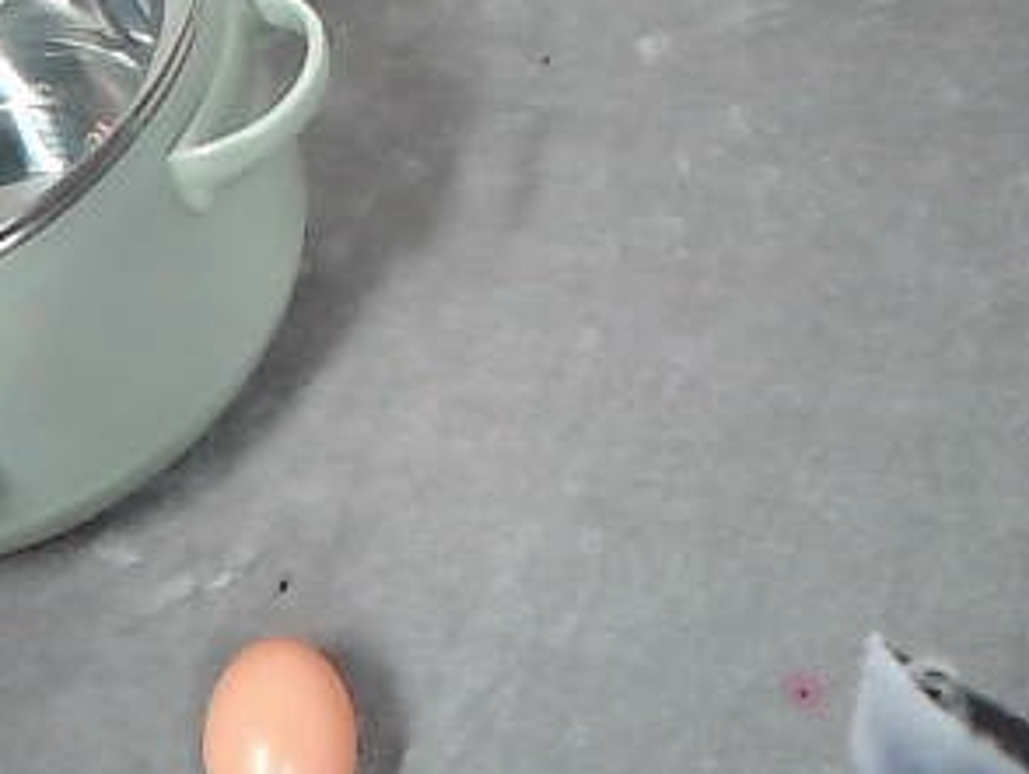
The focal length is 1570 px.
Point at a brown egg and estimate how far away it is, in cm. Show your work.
Location: (281, 716)
Edge pixels: (204, 744), (355, 744)
Size in pixels = 355 - 204 = 151 px
Real size ≈ 4.1 cm
Depth = focal length · real size / size in pixels = 1570 · 4.1 / 151 = 42.6 cm
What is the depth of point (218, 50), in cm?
45.6
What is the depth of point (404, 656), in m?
0.47
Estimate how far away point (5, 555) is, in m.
0.52
